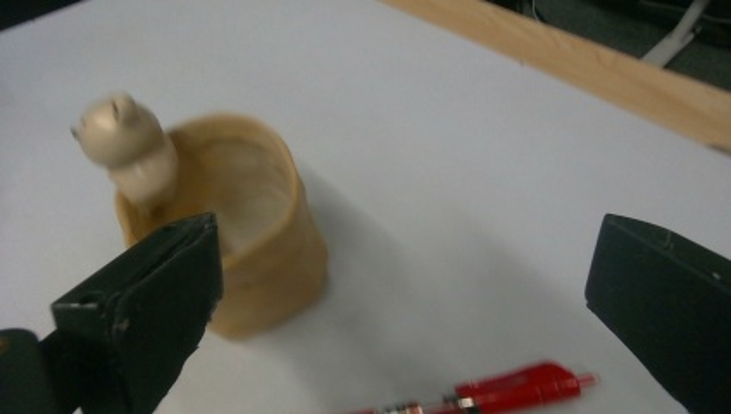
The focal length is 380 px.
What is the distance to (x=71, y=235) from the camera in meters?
0.22

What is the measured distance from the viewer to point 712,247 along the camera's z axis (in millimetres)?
200

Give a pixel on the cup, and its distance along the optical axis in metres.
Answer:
(259, 259), 0.127 metres

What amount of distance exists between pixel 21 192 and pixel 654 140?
0.42 metres

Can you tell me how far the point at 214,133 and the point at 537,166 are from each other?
19.0 cm

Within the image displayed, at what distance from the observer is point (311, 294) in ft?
0.58

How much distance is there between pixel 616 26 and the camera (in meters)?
1.45

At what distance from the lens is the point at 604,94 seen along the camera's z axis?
30.3cm

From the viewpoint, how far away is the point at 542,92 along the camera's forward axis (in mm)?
278

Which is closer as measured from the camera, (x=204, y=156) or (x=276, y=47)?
(x=204, y=156)

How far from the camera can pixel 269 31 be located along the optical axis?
34.2cm

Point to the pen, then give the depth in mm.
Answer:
[507, 388], 158 mm

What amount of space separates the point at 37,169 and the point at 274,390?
0.23 metres

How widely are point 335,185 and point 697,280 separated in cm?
19.1

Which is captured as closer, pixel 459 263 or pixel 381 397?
pixel 381 397

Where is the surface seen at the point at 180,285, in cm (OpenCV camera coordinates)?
(-3.4, 1.5, 6.9)

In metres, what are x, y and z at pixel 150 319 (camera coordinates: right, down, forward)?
(-0.036, 0.019, 0.062)

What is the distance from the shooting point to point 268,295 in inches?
5.88

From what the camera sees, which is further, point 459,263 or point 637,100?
point 637,100
